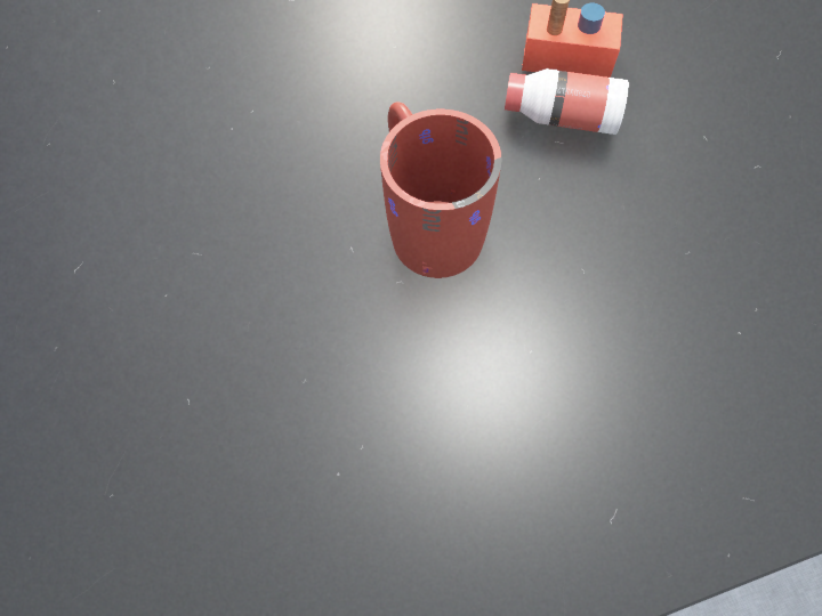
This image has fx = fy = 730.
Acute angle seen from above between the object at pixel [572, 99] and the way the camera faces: 77°
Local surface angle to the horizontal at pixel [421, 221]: 90°
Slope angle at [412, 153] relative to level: 89°
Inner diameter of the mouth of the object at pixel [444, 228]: 3 inches
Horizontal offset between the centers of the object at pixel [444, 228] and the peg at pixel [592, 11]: 9 inches
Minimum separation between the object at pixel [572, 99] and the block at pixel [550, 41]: 1 inch
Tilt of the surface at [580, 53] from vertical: 0°
